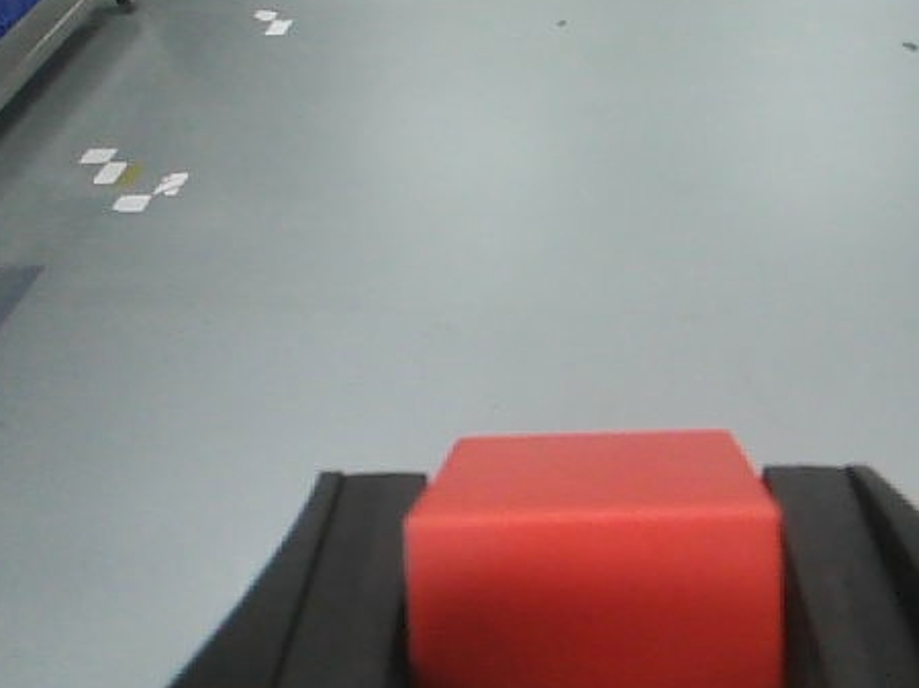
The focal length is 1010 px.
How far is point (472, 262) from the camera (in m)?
1.63
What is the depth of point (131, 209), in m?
1.89
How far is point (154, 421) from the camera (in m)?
1.48
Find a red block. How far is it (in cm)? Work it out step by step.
Location: (595, 574)
Opposite edges: (409, 610), (781, 610)
Apparent size = 781 - 409 = 372 px
Actual size ≈ 3.4 cm
Depth = focal length * actual size / apparent size = 1010 * 3.4 / 372 = 9.2 cm
